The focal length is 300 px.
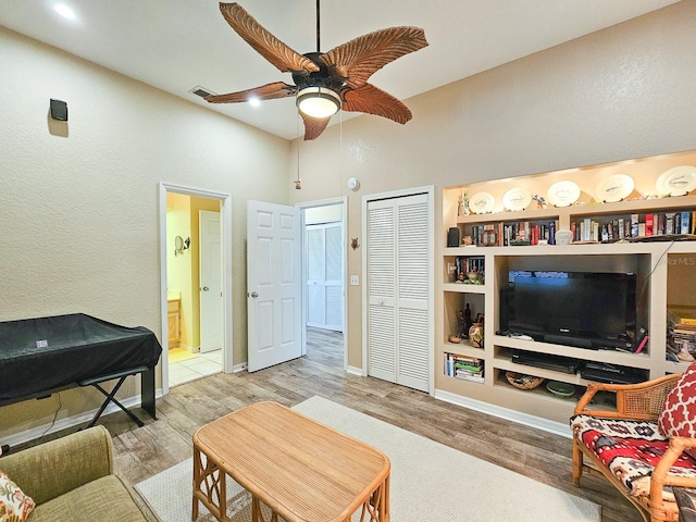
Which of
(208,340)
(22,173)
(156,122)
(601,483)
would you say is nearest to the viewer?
(601,483)

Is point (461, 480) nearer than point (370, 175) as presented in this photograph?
Yes

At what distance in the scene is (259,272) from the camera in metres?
3.88

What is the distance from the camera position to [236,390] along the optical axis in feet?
10.8

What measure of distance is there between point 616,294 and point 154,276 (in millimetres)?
4134

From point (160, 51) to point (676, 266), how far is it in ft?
14.6

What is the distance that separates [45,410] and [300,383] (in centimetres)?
218

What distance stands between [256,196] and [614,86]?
3.70 m

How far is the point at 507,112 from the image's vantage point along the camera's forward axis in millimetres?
2686

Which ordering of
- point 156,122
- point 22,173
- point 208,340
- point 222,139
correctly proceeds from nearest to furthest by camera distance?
point 22,173
point 156,122
point 222,139
point 208,340

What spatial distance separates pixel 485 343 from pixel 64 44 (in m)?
4.40

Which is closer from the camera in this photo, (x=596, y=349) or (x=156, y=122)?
(x=596, y=349)

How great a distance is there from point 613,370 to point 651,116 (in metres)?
1.86

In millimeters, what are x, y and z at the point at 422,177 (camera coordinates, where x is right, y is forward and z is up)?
(780, 3186, 871)

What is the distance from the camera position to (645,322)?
2.39 metres

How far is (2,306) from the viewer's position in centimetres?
229

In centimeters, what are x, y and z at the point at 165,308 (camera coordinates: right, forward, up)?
(-191, 319, -50)

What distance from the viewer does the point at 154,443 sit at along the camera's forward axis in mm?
2350

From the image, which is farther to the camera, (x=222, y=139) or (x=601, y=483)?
(x=222, y=139)

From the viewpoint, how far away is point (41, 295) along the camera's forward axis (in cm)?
246

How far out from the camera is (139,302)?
3.01 m

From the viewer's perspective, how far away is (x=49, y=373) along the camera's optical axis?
2.09 m

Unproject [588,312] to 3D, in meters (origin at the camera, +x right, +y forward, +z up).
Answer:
(1.96, 2.47, -0.42)
